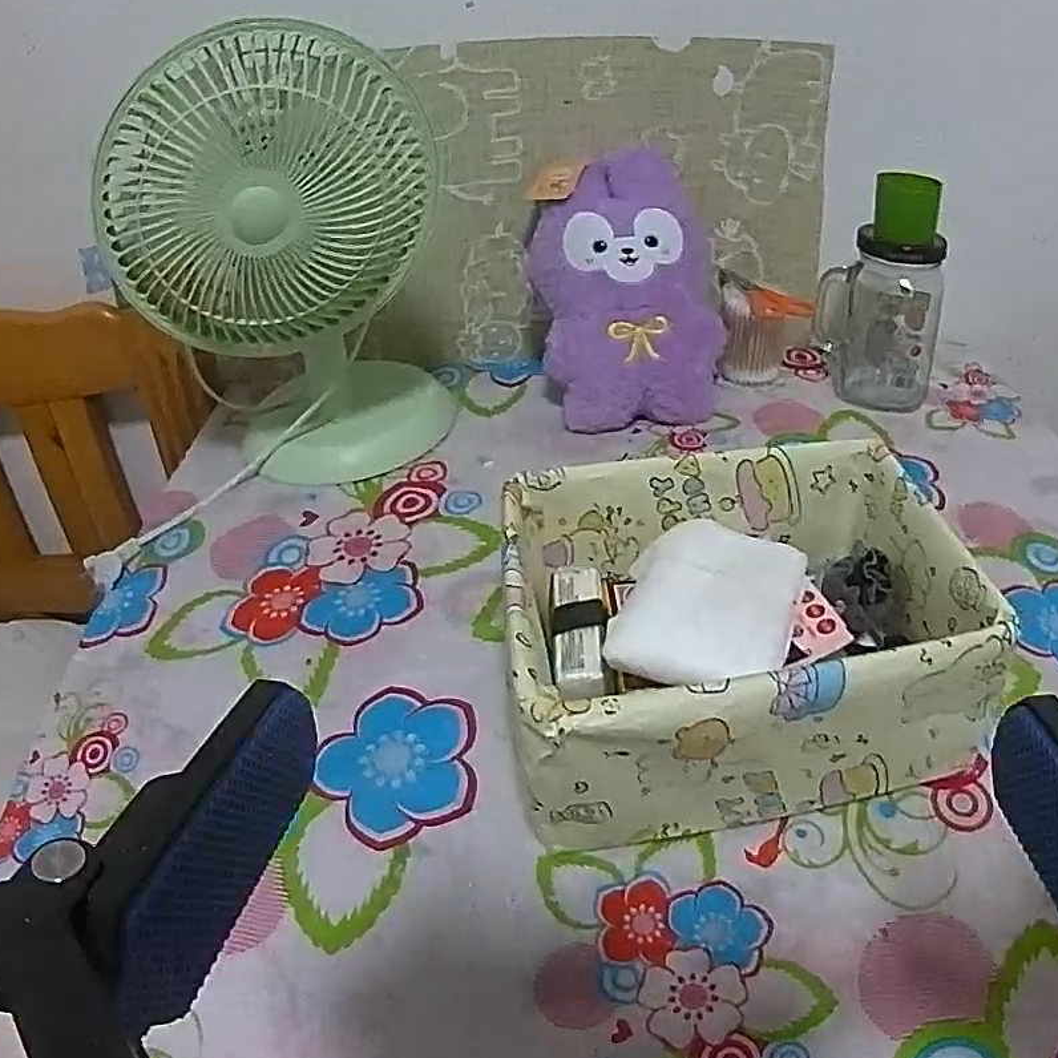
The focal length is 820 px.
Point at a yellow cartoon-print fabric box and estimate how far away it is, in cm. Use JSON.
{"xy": [613, 770], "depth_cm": 27.7}
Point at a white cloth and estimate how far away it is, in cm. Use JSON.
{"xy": [709, 608], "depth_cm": 33.0}
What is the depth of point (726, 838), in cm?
32.3
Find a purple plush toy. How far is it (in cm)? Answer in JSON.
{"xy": [621, 266], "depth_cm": 59.6}
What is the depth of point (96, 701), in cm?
36.4
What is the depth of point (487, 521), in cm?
52.3
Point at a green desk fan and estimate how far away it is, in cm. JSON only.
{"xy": [266, 176], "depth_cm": 40.3}
